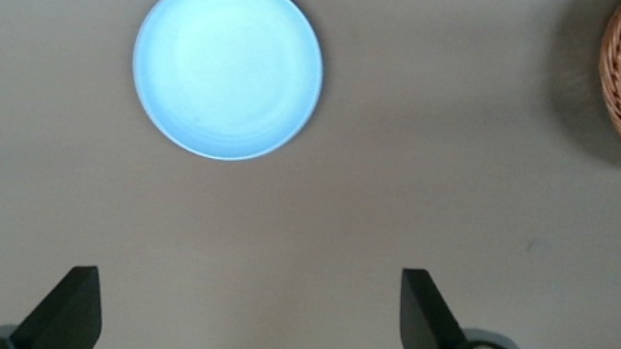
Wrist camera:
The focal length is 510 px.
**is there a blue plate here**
Yep.

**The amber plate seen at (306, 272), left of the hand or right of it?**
There isn't an amber plate in this view.

